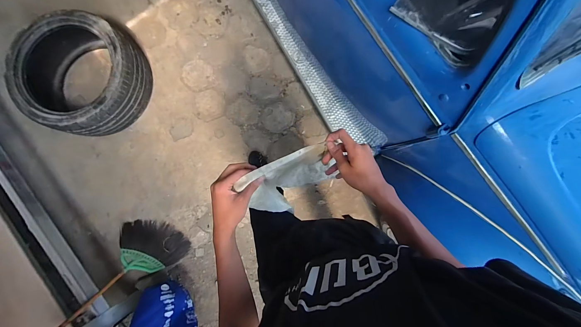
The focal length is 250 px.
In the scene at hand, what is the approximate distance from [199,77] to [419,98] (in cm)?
123.4

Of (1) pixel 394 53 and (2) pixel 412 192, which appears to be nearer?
(1) pixel 394 53

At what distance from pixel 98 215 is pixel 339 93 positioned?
4.947ft

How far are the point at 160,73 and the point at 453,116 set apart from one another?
151.0 centimetres

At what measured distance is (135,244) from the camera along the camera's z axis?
1.390m

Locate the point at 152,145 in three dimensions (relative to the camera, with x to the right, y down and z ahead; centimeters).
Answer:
(-81.4, -10.6, 146.0)

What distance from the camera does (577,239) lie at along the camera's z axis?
2.244 ft

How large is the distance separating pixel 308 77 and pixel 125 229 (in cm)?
130.8

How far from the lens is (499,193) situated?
711mm

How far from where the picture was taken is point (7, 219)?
43.43 inches

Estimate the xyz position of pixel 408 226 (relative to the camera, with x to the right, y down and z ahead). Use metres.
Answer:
(0.203, 0.108, 0.426)

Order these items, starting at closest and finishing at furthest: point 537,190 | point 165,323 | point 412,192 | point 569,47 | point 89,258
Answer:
point 569,47 < point 537,190 < point 412,192 < point 165,323 < point 89,258

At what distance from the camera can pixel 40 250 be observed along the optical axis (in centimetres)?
110.4

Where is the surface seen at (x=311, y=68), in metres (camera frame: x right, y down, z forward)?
(0.107, -0.494, 1.293)

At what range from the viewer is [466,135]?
0.688m

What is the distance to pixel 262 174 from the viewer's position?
0.458m

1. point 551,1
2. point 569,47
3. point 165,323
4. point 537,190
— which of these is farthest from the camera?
point 165,323

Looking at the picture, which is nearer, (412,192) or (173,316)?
(412,192)

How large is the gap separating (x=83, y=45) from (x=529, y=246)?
2306 millimetres

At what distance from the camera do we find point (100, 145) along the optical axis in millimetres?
1461

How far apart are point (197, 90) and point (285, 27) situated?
621 mm

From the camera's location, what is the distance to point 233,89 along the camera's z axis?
148.3 cm

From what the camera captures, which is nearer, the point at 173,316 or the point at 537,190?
the point at 537,190
